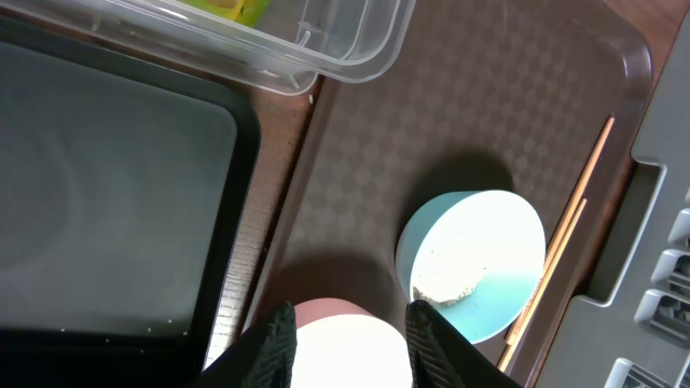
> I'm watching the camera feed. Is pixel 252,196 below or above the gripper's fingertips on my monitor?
above
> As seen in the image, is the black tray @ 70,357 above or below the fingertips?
below
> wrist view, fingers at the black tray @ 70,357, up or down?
down
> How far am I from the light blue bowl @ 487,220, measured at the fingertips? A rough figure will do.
approx. 22 centimeters
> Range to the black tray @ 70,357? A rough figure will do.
approx. 21 centimeters
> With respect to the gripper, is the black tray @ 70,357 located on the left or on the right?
left
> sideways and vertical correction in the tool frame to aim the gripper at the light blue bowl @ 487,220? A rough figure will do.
right 12 centimeters and down 7 centimeters
